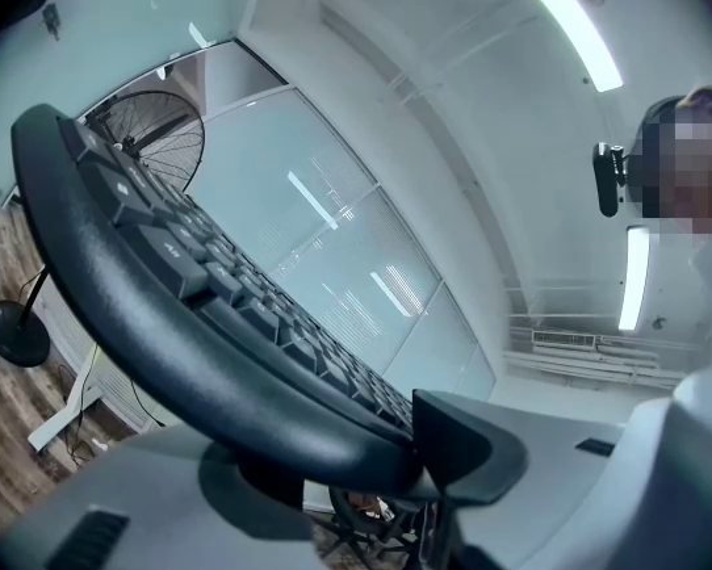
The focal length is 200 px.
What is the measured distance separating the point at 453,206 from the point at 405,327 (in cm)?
140.5

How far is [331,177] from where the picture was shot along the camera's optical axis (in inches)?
50.60

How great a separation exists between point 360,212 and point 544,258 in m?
2.195

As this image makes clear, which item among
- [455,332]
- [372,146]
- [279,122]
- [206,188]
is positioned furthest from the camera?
[455,332]

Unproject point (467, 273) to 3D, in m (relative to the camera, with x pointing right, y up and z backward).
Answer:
(1.204, 0.131, -1.992)

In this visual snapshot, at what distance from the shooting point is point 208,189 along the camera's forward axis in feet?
2.983

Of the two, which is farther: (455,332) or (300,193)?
(455,332)

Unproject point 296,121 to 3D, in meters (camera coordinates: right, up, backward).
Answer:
(-0.420, 1.145, -1.155)

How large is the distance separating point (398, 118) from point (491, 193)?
1.208 metres

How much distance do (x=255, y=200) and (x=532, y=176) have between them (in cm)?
233.1

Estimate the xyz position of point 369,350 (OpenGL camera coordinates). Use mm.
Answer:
(97, -465, -1370)

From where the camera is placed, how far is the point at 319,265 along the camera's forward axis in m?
1.227

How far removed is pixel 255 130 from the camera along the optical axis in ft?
3.368

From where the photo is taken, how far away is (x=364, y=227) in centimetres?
140.5

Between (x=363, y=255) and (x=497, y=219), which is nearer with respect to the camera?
(x=363, y=255)

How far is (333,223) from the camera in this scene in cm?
128.3

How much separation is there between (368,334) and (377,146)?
4.924 ft

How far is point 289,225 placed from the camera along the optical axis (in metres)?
1.141

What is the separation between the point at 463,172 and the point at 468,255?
924mm

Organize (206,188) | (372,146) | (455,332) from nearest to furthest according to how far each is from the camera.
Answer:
(206,188), (372,146), (455,332)

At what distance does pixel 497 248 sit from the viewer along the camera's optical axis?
2226 millimetres

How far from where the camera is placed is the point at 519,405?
2097 millimetres
